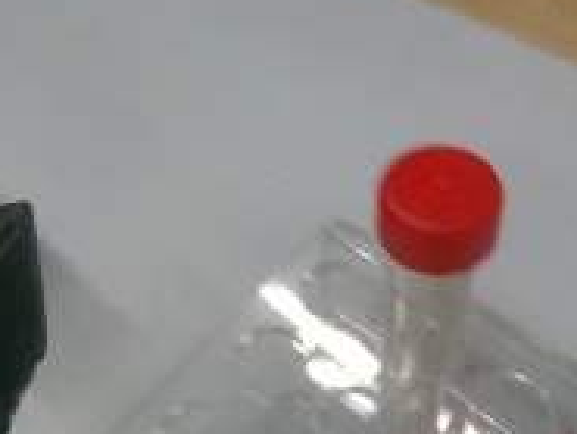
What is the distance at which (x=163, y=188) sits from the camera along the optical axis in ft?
0.951

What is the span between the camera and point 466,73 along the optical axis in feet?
1.058

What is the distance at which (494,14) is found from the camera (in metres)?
0.383

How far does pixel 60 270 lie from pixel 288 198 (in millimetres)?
94

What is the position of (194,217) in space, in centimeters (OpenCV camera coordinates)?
(-3.8, 0.0, 27.8)

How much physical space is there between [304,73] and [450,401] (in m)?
0.216

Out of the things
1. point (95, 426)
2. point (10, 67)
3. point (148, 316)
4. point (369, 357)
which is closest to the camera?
point (369, 357)

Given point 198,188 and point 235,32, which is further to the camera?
point 235,32

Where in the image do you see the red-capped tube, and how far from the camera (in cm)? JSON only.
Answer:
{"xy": [438, 285], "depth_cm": 11.8}

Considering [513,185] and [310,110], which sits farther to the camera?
[310,110]

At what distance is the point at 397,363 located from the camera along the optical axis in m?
0.150

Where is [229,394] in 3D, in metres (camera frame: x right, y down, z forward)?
(-0.013, 0.040, 0.155)

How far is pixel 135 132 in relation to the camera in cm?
31.3

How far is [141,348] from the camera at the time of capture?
24.2 centimetres

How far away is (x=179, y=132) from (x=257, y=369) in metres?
0.175

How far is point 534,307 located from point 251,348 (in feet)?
0.406

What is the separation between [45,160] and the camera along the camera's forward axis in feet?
1.004

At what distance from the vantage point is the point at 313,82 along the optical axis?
1.070ft
